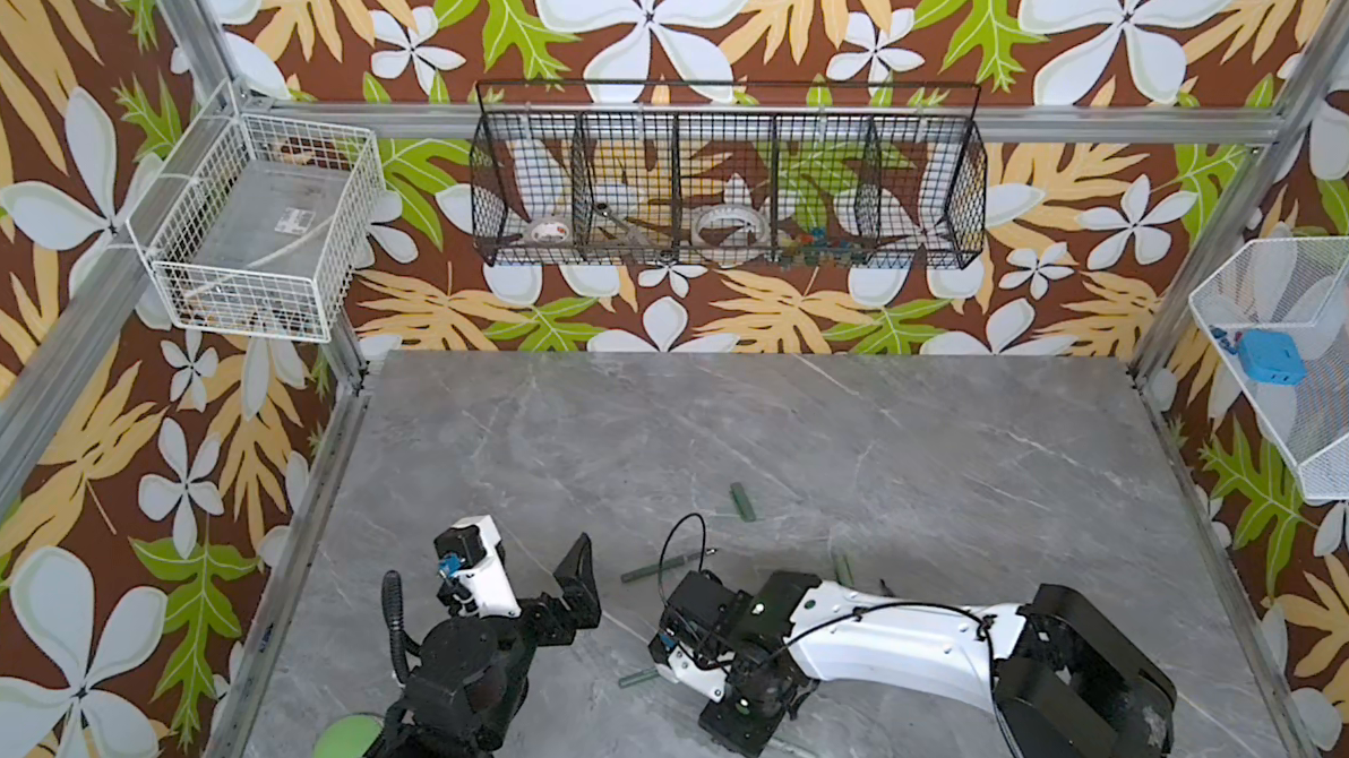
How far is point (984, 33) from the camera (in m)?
0.89
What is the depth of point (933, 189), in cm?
99.3
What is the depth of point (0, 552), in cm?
63.6
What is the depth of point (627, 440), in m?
1.15
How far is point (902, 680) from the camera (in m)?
0.59
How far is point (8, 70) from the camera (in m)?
0.65
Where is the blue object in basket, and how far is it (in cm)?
(1269, 353), 87.2 cm
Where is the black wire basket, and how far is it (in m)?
(582, 175), 0.985 m
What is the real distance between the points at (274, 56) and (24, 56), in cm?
28.5
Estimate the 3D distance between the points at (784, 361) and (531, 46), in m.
0.56
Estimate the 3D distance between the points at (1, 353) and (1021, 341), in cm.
118.2
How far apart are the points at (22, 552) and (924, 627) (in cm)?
70.0
